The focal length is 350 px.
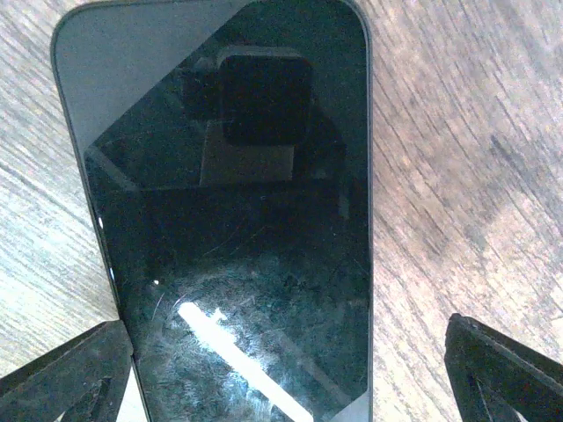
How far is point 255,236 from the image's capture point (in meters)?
0.091

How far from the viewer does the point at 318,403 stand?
113 millimetres

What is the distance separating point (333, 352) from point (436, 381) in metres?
0.053

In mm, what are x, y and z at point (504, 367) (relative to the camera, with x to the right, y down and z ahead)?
(45, 31, 69)

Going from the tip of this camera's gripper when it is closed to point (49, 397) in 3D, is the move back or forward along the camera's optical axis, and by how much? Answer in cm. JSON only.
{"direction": "back", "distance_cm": 3.1}

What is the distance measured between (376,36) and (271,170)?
0.044 metres

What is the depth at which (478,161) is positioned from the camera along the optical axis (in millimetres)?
102

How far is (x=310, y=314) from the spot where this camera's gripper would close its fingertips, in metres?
0.010

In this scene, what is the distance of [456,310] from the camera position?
11.9 cm

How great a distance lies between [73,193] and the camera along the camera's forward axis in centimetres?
9.0

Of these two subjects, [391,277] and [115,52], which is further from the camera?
[391,277]

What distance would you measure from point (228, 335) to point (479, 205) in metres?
0.086

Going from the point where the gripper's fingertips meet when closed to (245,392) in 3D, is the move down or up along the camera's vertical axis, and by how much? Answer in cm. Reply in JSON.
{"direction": "down", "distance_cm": 2.1}

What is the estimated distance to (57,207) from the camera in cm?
9.0

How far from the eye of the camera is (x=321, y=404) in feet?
0.373

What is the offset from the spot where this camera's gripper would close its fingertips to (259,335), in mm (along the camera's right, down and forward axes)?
(-8, 1, 5)

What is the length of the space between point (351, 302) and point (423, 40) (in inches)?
2.93

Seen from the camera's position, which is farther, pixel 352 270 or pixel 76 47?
pixel 352 270

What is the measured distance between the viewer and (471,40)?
91mm

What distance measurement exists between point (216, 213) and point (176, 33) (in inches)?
1.67

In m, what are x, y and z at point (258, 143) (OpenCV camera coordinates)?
(-0.007, -0.017, 0.085)

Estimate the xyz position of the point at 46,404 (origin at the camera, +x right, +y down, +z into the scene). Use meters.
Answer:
(-0.044, 0.036, 0.064)

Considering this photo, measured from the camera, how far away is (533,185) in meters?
0.107

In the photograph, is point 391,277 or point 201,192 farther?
point 391,277

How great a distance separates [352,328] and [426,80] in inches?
2.91
